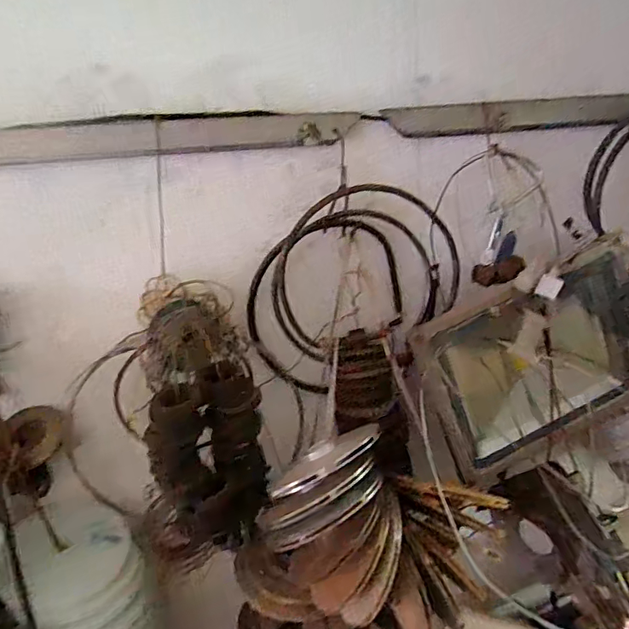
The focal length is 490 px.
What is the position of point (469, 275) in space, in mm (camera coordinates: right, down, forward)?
(154, -39, 485)

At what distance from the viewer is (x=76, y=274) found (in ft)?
1.547

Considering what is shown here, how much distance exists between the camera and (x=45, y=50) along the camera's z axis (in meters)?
0.423

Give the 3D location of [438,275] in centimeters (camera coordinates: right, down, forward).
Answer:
(12.0, -3.8, 47.2)

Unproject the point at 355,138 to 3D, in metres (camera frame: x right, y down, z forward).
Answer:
(0.040, -0.171, 0.473)

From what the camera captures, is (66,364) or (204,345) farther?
(66,364)

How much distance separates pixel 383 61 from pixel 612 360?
0.369 m

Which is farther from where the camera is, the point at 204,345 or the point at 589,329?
the point at 589,329

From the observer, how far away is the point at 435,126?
479mm

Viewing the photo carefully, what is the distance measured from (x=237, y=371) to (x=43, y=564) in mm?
280

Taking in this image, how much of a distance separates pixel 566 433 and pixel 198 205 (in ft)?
1.404

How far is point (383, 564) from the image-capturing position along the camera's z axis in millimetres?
387

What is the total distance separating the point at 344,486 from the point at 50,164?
0.384 meters

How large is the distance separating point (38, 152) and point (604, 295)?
545 mm

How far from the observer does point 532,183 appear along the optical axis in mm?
484

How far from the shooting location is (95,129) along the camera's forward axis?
0.438 m

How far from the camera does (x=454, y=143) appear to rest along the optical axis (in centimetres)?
48.3

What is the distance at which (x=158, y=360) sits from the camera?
42.2 cm

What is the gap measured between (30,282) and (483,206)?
1.461 ft

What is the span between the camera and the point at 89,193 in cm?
45.4
